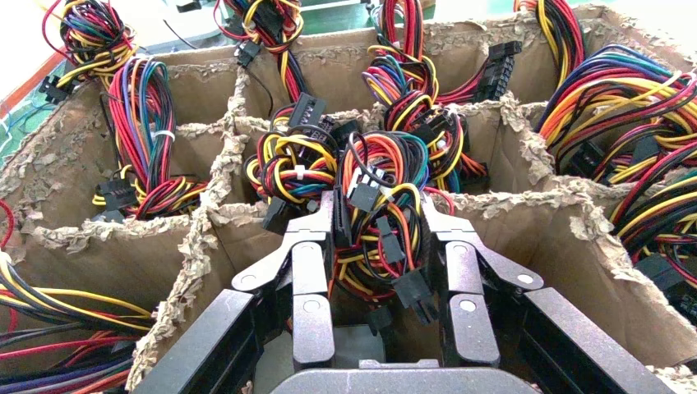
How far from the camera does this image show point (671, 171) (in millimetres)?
167

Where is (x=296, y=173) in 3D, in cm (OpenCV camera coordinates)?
(-2.6, -1.3, 16.8)

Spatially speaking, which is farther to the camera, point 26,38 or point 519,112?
point 26,38

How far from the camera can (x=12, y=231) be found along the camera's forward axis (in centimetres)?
18.3

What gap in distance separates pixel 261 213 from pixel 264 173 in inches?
0.82

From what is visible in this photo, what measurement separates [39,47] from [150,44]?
119.2cm

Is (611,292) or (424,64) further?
(424,64)

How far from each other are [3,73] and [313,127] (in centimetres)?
307.0

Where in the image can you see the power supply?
(362,365)

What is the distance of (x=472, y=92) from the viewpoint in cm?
26.0

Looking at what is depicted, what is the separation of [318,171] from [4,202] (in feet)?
0.531

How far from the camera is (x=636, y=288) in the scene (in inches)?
5.30

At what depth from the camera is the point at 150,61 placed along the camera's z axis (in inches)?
8.96

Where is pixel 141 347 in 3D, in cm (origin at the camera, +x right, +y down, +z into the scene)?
(-8.0, 5.6, 13.6)

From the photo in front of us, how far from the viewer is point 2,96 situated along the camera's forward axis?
7.125ft

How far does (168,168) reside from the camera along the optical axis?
226mm

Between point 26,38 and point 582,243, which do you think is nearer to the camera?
point 582,243

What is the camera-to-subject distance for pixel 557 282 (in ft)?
0.581
